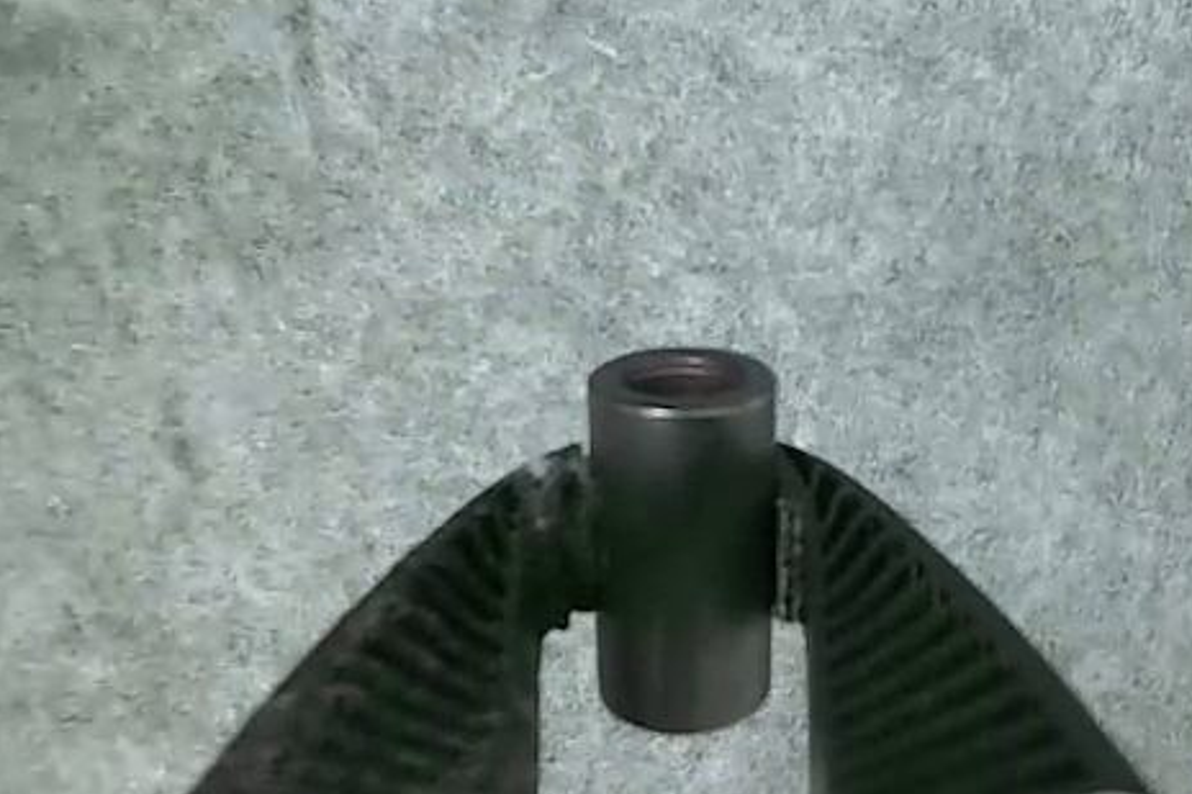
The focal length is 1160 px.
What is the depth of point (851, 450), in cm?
22.0
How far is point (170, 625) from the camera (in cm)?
20.6
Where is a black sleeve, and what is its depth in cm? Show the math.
Pixel: (682, 543)
Edge pixels: (684, 348), (684, 731)
Span in pixels = 731 - 348 = 383 px
Actual span: about 4.3 cm
Distance = focal length * actual span / span in pixels = 1160 * 4.3 / 383 = 13.0 cm
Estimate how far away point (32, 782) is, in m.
0.207
